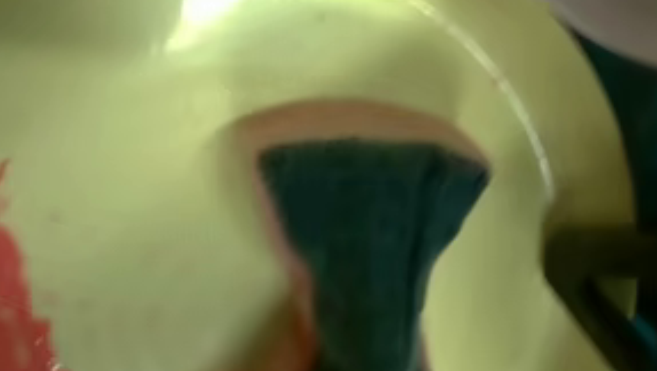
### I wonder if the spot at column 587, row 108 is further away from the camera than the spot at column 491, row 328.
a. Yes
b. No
b

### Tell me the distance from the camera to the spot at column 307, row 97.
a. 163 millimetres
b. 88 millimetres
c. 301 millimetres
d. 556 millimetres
a

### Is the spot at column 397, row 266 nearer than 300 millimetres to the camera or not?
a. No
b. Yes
b

